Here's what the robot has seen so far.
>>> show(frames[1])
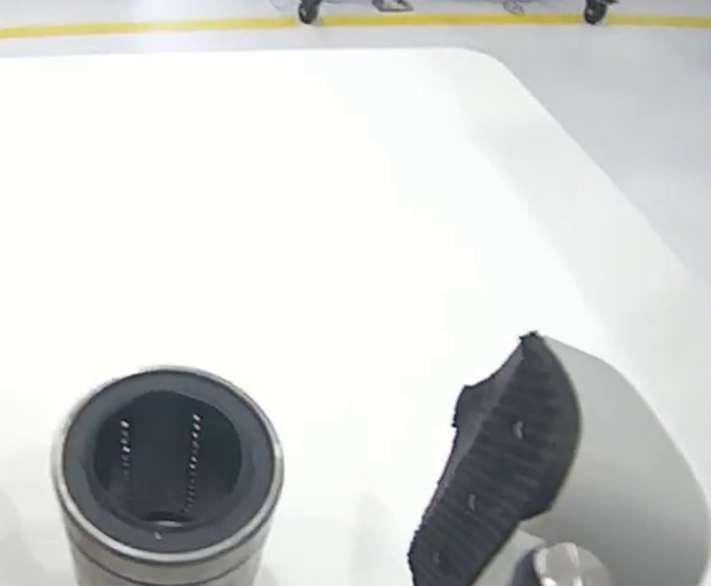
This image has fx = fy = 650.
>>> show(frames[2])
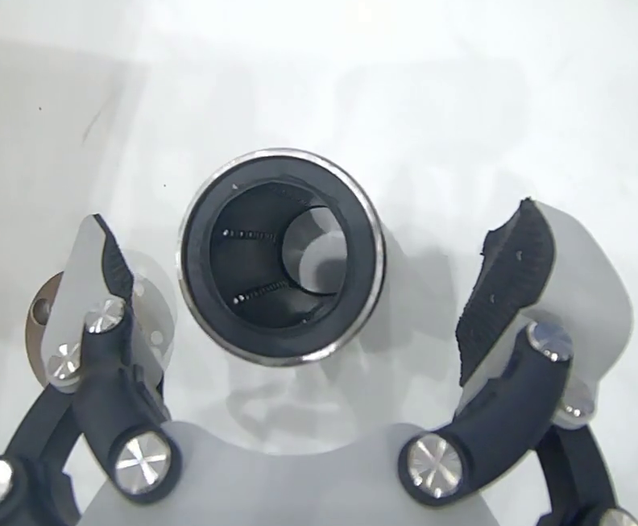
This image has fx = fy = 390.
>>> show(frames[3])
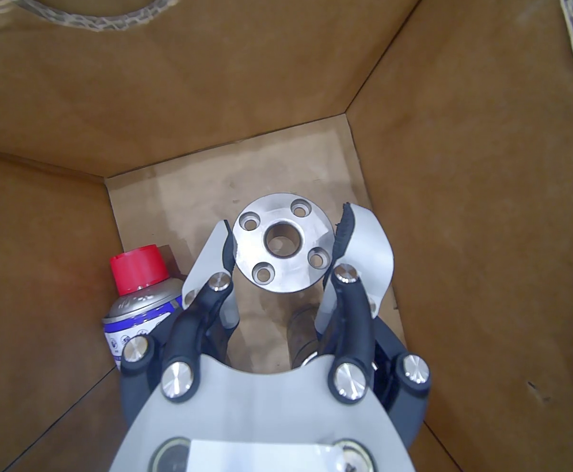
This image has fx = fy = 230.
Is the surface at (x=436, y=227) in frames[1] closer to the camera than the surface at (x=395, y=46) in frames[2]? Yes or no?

No

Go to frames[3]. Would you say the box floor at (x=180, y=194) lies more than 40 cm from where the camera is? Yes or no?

No

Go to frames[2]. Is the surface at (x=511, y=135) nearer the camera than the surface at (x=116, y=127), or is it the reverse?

The surface at (x=511, y=135)

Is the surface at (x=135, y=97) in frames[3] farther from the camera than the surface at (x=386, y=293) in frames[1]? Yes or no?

No

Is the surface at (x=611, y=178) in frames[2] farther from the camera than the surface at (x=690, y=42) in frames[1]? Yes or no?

No

